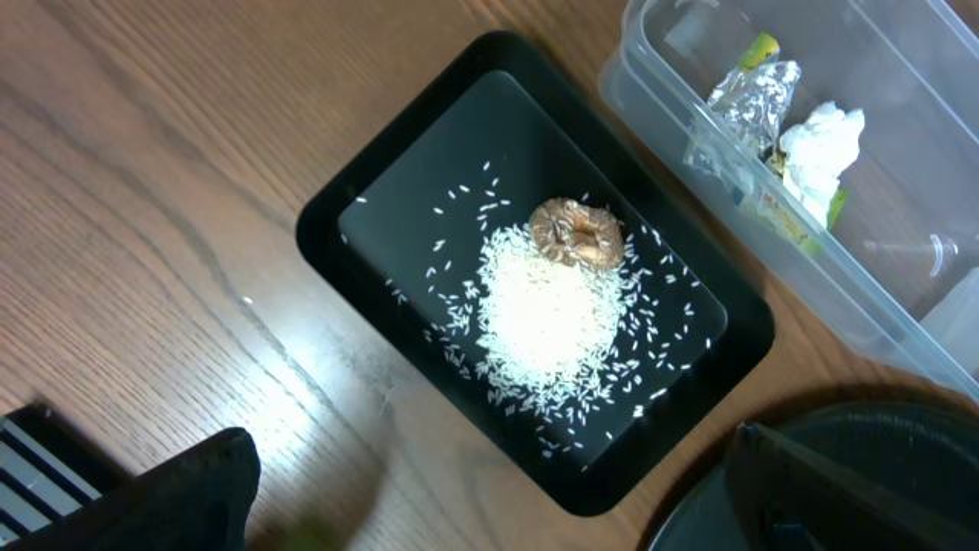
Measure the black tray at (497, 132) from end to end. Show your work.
Real size ~ 27.9 cm
Endpoints: (390, 124), (692, 426)
Apparent size = sqrt((692 - 390)**2 + (426 - 124)**2) = 427 px
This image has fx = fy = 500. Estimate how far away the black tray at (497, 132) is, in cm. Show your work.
Distance from the camera = focal length * real size / apparent size = 500 * 27.9 / 427 = 32.7 cm
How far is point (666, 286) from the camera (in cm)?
35.1
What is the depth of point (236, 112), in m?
0.322
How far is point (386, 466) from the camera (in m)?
0.348
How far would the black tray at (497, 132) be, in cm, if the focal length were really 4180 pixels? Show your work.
Distance from the camera = focal length * real size / apparent size = 4180 * 27.9 / 427 = 273.1 cm
